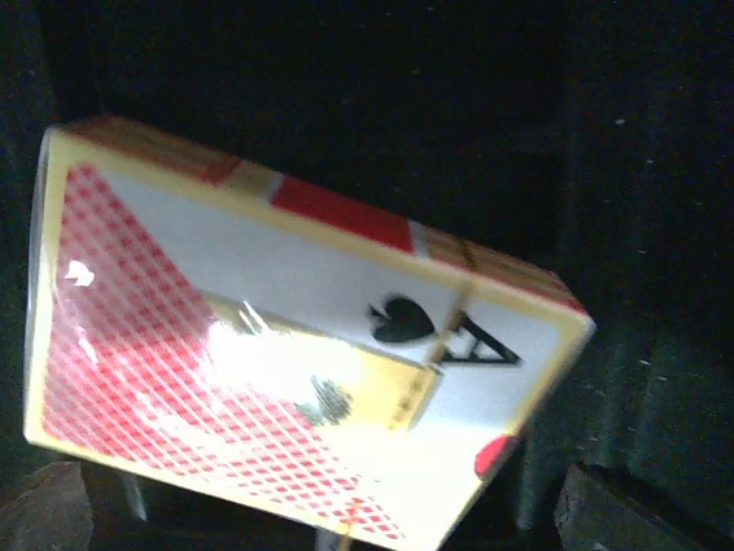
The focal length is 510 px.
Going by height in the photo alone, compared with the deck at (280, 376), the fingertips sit lower.
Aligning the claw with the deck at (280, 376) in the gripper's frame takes 1 centimetre to the left and 2 centimetres up.
